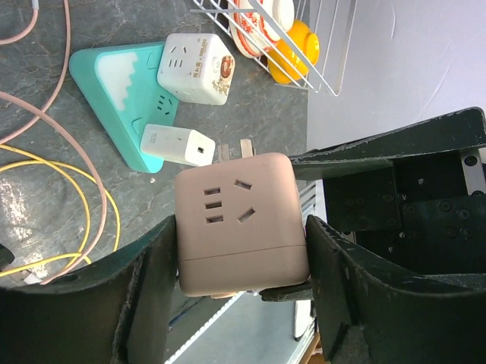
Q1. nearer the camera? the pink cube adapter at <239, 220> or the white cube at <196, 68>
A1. The pink cube adapter

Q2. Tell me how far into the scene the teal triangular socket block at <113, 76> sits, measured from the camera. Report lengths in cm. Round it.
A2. Approx. 26 centimeters

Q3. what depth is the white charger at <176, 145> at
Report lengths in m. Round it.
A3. Approx. 0.28 meters

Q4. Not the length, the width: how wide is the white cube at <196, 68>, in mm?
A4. Approx. 77 millimeters

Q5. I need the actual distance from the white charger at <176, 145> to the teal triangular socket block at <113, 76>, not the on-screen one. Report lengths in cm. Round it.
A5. Approx. 8 centimeters

